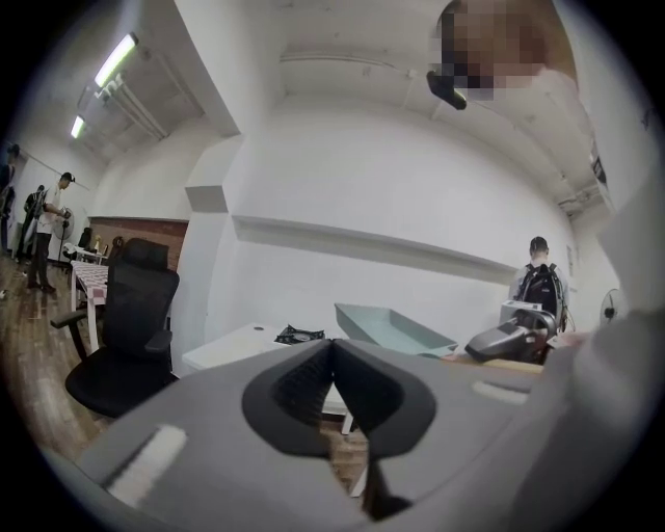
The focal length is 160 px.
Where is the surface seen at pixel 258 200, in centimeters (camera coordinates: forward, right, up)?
(99.2, -53.5, 45.8)

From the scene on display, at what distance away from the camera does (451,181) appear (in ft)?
3.320

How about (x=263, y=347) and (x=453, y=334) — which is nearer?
(x=263, y=347)

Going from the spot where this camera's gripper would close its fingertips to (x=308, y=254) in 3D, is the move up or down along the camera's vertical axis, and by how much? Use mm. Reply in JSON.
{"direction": "up", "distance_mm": 133}

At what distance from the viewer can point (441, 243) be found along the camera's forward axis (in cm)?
94.9

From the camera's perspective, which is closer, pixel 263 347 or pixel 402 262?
pixel 263 347

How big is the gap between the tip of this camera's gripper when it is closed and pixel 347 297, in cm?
97.5

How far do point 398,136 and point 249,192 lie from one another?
1.298 meters

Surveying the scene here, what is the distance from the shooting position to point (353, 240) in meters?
1.115

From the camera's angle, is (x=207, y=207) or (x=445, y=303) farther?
(x=445, y=303)

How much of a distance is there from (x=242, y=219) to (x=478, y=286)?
1.995 metres

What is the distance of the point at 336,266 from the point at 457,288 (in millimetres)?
997

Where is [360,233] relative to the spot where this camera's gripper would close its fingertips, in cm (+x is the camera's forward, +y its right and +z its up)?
(89.6, 15.9, 26.3)

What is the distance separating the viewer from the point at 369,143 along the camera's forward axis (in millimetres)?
1049

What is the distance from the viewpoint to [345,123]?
1.083 meters

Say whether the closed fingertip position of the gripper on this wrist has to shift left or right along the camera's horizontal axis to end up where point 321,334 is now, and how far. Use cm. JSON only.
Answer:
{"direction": "left", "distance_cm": 7.2}

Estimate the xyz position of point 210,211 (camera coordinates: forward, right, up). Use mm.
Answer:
(952, -919, 399)

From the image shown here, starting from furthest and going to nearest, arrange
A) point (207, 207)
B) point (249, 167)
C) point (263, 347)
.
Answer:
1. point (249, 167)
2. point (207, 207)
3. point (263, 347)

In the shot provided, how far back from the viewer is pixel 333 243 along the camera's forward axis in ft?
3.649

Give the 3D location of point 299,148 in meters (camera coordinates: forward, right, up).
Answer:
(1.046, -0.271, 0.918)

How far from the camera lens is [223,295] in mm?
1014

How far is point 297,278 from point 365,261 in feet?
1.615

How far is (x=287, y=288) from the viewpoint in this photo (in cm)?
107.3

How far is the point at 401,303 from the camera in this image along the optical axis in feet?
3.475

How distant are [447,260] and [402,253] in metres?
0.399

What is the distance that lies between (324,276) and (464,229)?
111.1 cm

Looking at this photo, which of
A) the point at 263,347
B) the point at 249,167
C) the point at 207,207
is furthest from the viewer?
the point at 249,167
